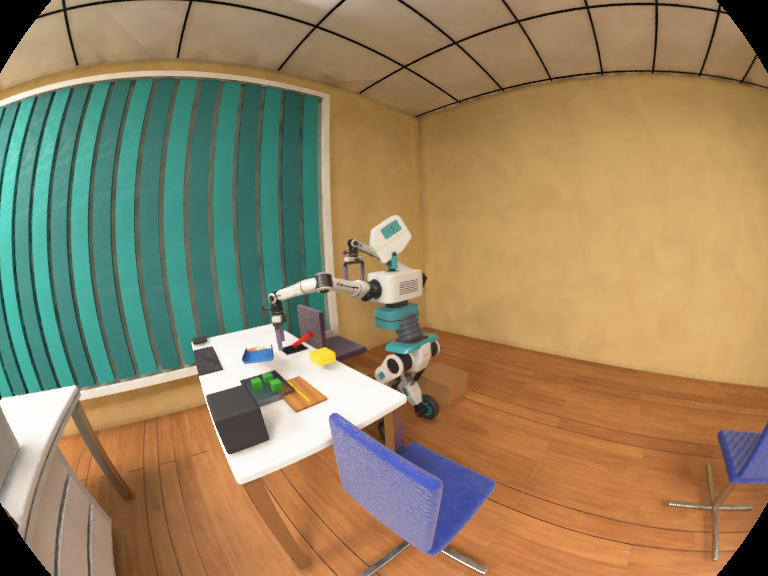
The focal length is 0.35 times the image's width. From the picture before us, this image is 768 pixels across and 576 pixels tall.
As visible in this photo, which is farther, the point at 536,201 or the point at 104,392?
the point at 536,201

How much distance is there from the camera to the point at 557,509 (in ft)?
2.725

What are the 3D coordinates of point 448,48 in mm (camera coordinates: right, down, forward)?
(629, -2336, 1784)

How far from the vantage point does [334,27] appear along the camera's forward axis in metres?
1.460

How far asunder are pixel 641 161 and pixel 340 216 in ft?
11.189

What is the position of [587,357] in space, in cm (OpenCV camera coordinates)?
(234.4, 80.1, 235.4)

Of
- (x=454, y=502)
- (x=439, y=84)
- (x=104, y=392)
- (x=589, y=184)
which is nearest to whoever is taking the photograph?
(x=454, y=502)

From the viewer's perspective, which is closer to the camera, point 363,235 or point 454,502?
point 454,502

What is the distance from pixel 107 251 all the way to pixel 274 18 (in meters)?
2.199

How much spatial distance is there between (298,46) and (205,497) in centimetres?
354.7

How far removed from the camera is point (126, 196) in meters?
1.185

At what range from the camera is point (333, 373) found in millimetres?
1154

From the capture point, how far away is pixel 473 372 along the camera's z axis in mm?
2539

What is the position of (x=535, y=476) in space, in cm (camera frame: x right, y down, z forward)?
(90.1, 112.1, 111.3)

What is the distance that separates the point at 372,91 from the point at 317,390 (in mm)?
3338

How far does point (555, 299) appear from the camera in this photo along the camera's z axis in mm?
2607

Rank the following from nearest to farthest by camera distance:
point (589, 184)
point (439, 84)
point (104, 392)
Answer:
1. point (104, 392)
2. point (589, 184)
3. point (439, 84)

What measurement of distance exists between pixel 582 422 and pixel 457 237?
2.703m

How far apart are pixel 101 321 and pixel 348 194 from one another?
2753 mm

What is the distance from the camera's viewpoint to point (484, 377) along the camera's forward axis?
241.1 cm

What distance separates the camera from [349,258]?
5.727 feet

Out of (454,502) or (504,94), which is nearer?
(454,502)

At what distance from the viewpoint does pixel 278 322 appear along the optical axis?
1.272 meters
